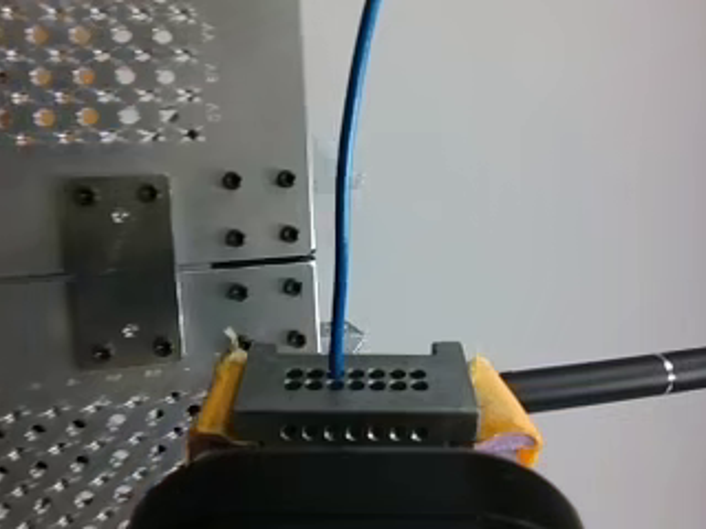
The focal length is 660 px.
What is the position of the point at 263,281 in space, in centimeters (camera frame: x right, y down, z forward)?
(-5.0, 0.9, 36.8)

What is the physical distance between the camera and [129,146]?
345mm

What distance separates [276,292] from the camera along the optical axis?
37.1cm

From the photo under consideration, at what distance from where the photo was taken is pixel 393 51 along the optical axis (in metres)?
0.425

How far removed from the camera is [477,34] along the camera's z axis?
0.432 m

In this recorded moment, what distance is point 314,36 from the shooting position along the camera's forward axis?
41.3 centimetres

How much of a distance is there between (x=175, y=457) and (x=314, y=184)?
0.173 meters

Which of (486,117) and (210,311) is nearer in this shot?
(210,311)

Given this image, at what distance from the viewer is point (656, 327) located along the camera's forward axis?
486mm

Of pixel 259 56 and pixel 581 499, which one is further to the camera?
pixel 581 499

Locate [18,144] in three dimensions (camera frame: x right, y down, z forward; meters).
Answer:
(-0.166, -0.060, 0.331)

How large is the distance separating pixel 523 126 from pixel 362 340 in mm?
179

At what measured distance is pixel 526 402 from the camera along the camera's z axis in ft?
1.473

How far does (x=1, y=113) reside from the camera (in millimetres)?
328

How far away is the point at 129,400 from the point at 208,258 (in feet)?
0.286

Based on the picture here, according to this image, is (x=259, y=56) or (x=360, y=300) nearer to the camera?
(x=259, y=56)

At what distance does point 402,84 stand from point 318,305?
151 millimetres

